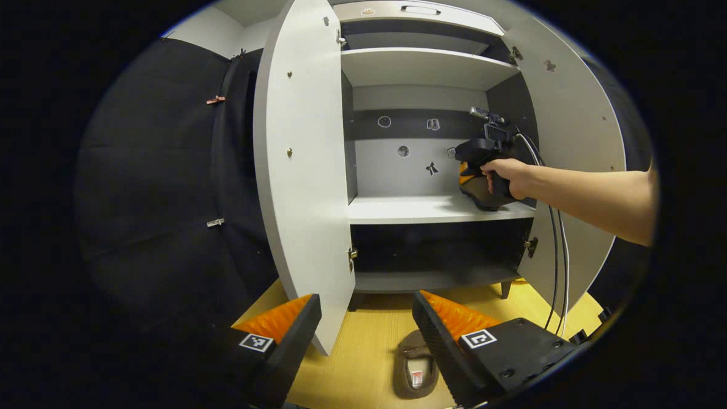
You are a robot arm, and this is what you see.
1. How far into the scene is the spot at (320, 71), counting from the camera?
8.9in
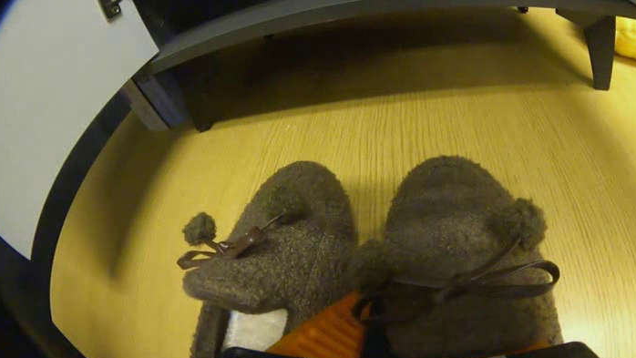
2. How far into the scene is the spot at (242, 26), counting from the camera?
7.8in
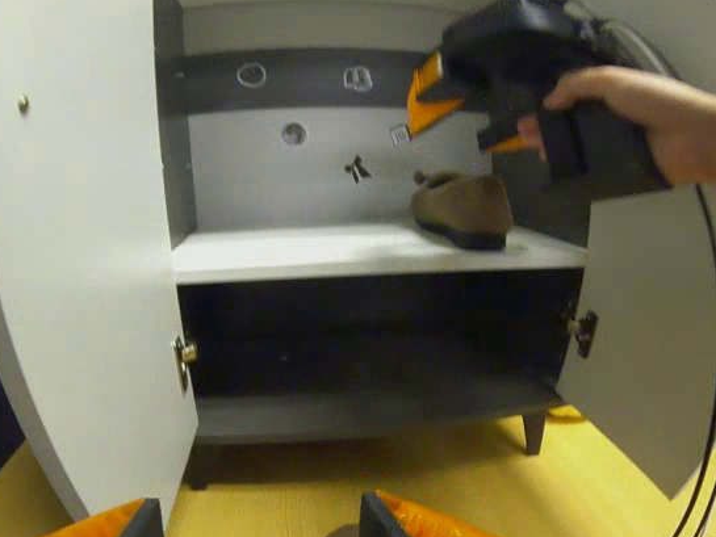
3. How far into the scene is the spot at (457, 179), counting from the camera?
18.0in
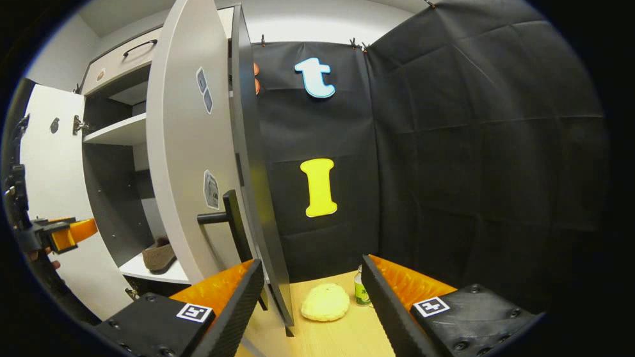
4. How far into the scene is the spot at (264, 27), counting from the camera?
35.2in
